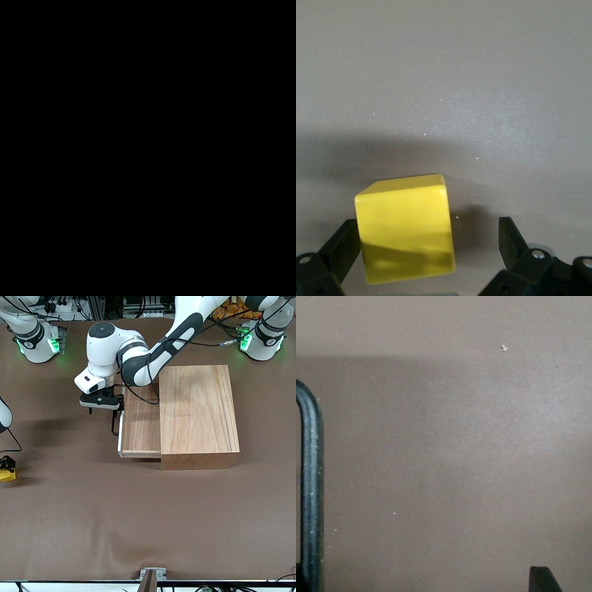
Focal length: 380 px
Input: How much distance separates the camera from the spot at (348, 345), in inches?
Output: 12.0 inches, roughly.
Input: Measure how much further back the spot at (575, 434) is relative to the spot at (308, 404). (in inches)
Output: Estimated 7.0 inches.
Input: Compute the depth of the spot at (405, 417) in camera coordinates. (in inches)
Output: 12.0 inches, roughly.
Input: Q: distance between the spot at (308, 404) and the spot at (521, 398), in inches?
Output: About 8.3 inches.
Input: What's the depth to the spot at (521, 398), in inches?
Output: About 12.6 inches.
